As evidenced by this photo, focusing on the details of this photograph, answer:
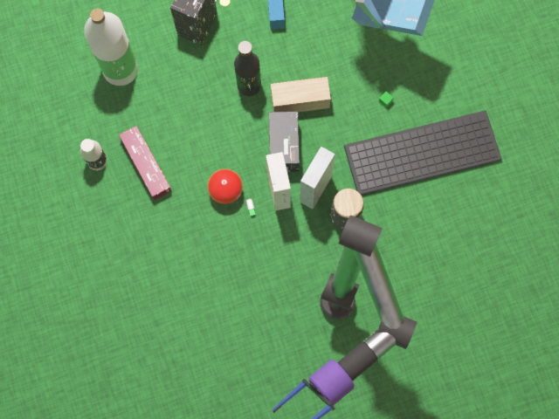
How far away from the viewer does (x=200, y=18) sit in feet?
7.838

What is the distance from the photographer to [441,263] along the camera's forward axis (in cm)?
235.7

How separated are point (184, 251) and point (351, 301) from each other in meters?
0.447

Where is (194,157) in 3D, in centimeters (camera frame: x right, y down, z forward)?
(-20.6, -12.6, 242.8)

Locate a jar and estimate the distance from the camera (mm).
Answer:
[346, 207], 2264 mm

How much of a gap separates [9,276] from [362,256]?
2.998ft

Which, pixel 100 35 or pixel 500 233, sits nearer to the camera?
pixel 100 35

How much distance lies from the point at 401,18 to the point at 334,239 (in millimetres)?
535

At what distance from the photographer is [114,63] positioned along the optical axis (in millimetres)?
2341

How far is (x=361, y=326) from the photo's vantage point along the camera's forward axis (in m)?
2.322

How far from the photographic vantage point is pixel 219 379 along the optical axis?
2.297m

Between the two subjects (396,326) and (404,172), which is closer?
(396,326)

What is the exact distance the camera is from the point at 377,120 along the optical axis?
2.446 metres

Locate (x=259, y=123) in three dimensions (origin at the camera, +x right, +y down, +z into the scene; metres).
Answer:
(-0.048, -0.210, 2.448)

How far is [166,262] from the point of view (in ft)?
7.760

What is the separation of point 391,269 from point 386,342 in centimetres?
36.7

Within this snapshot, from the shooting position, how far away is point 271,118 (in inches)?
93.53

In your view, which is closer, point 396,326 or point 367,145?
point 396,326
